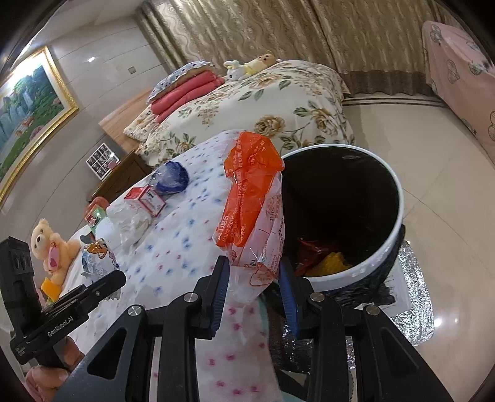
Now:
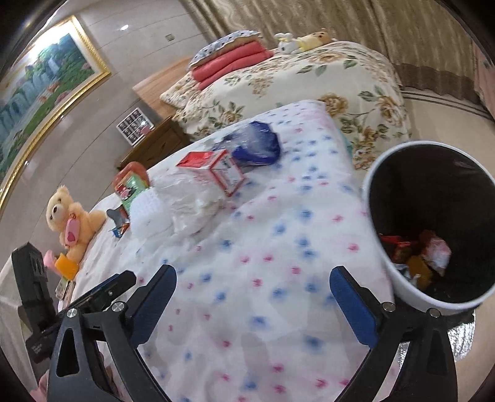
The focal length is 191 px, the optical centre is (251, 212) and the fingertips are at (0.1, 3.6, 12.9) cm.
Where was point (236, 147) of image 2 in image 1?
[157, 182]
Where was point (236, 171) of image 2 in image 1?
[158, 199]
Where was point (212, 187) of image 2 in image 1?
[141, 211]
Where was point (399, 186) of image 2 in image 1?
[293, 190]
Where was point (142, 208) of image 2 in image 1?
[102, 230]
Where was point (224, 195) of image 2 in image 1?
[150, 216]
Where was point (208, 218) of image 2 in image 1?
[142, 233]
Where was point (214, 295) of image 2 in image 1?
[139, 279]
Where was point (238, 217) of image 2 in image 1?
[156, 229]
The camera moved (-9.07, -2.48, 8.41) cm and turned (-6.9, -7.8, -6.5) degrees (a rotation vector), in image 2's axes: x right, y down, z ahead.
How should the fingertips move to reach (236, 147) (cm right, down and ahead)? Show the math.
In image 1: (157, 182)
Lens distortion: too large to triangulate
Estimated depth ≈ 20.8 cm
Right of the camera ≈ -1.8 cm
Down from the camera ≈ -7.4 cm
Offset = (right, down, depth) - fingertips = (-1.8, -7.4, 20.8) - (0.1, 3.6, 12.9) = (-1.9, -11.0, 7.9) cm
Between the fingers? no
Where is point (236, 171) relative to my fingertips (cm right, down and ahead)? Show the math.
In image 1: (158, 199)
Lens distortion: too large to triangulate
Estimated depth ≈ 21.7 cm
Right of the camera = (x - centre x) · depth / focal length = (236 - 251) · 21.7 / 191 = -1.7 cm
Down from the camera = (y - centre y) · depth / focal length = (171 - 212) · 21.7 / 191 = -4.7 cm
Offset = (right, down, depth) - fingertips = (-1.7, -4.7, 21.7) - (0.1, 3.6, 12.9) = (-1.8, -8.3, 8.8) cm
Between the fingers? no
